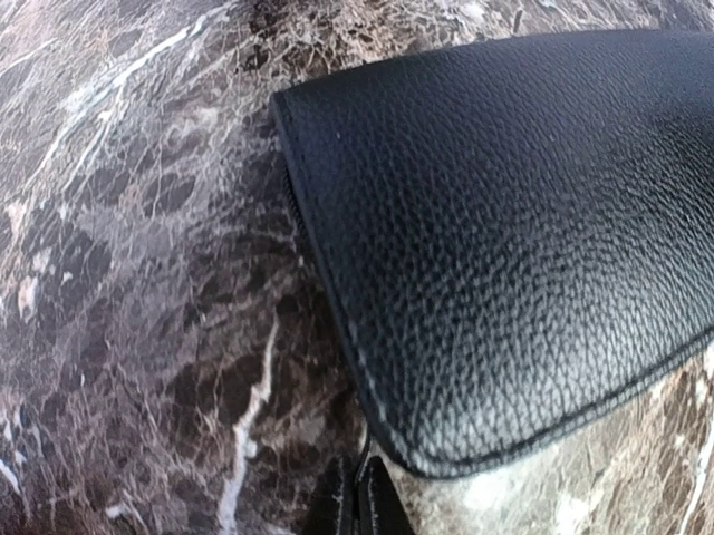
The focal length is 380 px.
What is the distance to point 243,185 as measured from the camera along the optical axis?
111 mm

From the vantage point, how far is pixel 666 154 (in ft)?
0.233

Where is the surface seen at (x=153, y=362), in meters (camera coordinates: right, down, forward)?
(-0.058, 0.028, 0.102)

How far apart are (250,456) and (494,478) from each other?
7.1 cm

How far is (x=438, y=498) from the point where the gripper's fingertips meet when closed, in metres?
0.026

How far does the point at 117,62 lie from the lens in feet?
0.405

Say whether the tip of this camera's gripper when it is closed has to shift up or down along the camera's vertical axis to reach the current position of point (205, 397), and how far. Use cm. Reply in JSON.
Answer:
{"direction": "up", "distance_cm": 1.7}

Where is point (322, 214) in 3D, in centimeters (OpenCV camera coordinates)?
(-0.5, -1.1, 7.4)

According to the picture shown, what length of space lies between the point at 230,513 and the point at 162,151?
4.61 inches

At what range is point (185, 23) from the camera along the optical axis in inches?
4.93

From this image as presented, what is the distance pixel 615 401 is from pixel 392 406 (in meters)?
0.044

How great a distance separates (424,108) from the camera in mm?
81

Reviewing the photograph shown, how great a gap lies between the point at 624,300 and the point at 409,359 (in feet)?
0.149

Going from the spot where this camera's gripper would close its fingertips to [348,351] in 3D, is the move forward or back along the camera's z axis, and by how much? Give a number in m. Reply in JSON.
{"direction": "back", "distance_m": 0.025}

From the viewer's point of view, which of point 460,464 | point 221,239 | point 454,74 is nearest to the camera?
point 460,464

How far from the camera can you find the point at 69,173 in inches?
4.52

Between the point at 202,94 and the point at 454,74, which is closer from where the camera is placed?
the point at 454,74

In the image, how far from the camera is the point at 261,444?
0.098 meters

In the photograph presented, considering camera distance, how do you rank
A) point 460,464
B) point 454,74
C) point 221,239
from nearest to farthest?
point 460,464
point 454,74
point 221,239

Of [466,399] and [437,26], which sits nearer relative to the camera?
[466,399]

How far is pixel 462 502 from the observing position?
0.093 m

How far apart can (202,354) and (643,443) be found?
145 millimetres

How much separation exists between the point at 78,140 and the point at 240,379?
0.111 metres

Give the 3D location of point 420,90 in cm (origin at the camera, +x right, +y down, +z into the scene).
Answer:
(1.7, -4.2, 8.3)

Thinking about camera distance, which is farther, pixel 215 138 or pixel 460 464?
pixel 215 138

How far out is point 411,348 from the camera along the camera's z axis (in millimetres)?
65

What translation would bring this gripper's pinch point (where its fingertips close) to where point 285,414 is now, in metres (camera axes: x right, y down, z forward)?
(-0.020, -0.014, 0.007)
